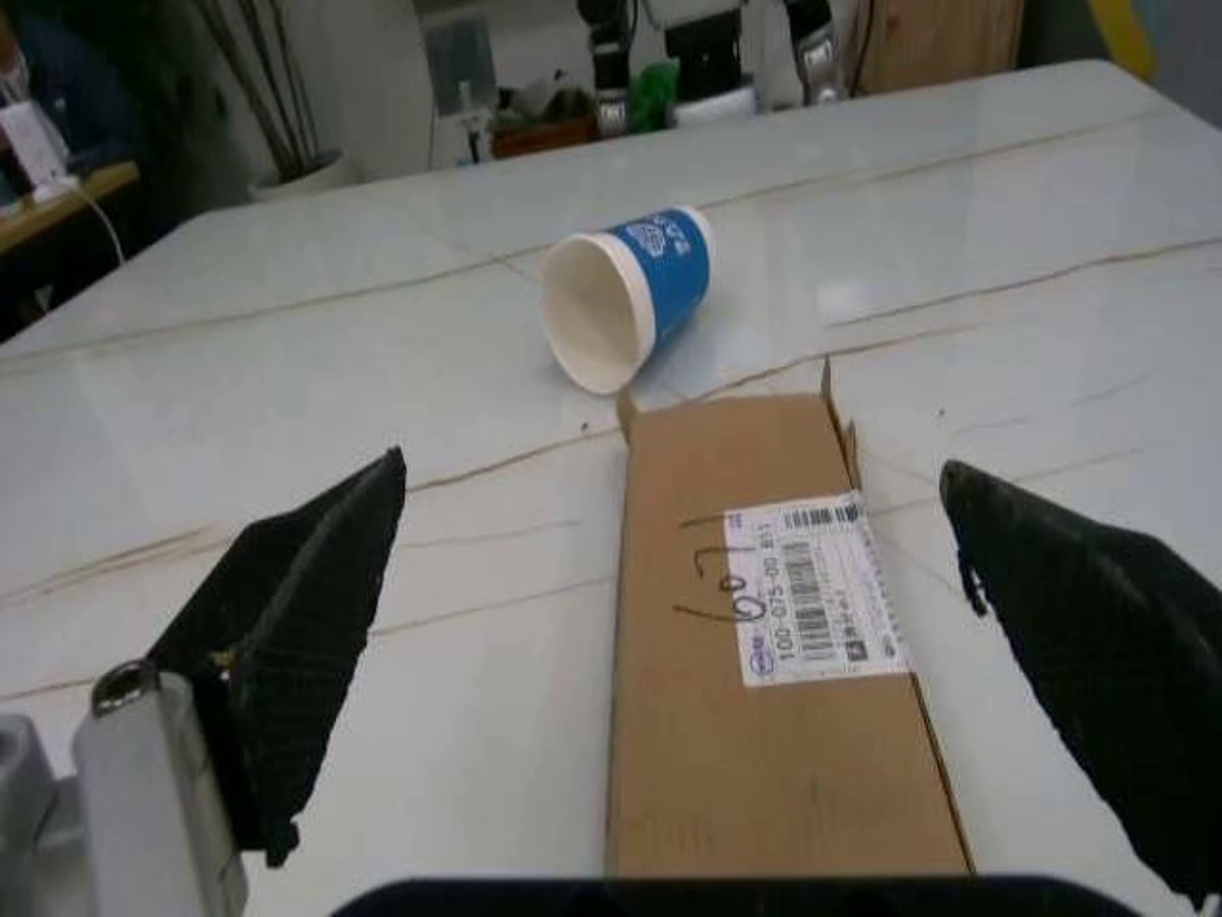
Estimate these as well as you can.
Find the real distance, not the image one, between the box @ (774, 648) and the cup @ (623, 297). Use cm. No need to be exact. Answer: 23 cm
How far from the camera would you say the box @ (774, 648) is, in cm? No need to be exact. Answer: 21 cm
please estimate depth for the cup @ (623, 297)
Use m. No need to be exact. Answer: 0.40 m
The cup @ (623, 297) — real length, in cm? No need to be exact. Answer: 12 cm
